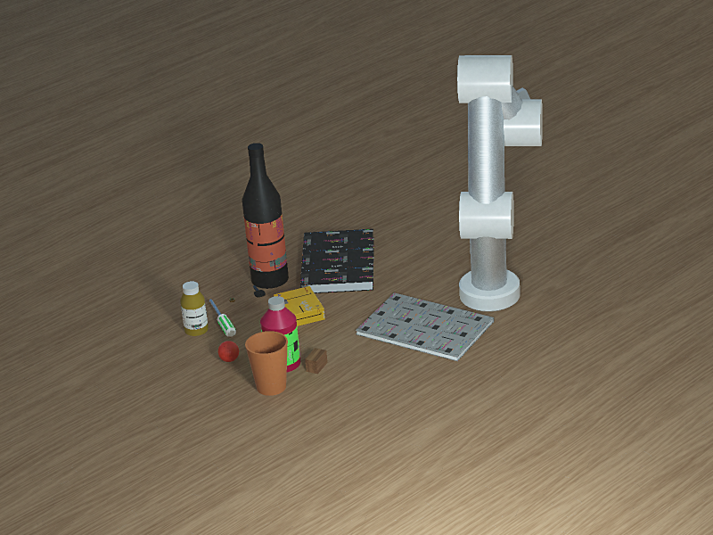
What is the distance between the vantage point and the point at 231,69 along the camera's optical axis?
4.58m

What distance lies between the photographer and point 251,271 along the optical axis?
3652 millimetres

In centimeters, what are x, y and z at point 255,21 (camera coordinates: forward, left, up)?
(483.1, 26.9, 65.3)

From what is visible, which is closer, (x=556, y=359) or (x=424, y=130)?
(x=556, y=359)

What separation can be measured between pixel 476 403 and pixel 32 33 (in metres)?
2.13

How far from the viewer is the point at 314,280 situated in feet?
11.89

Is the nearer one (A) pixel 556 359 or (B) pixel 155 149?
(A) pixel 556 359

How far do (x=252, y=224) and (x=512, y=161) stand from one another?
0.74 m

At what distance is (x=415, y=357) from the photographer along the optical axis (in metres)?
3.40

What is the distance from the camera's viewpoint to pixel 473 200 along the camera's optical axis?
344.0 cm

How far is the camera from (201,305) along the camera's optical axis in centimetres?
349.2

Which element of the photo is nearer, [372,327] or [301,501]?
[301,501]

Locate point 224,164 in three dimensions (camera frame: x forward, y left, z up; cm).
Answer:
(413.1, 30.1, 23.4)

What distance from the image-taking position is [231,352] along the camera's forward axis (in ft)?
11.18

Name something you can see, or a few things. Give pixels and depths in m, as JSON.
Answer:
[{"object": "cup", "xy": [268, 361], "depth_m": 3.275}, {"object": "bottle", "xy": [264, 225], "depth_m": 3.575}]

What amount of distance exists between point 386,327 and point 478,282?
20.3 centimetres

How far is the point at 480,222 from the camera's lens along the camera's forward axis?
3432mm

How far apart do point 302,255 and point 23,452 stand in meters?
0.77
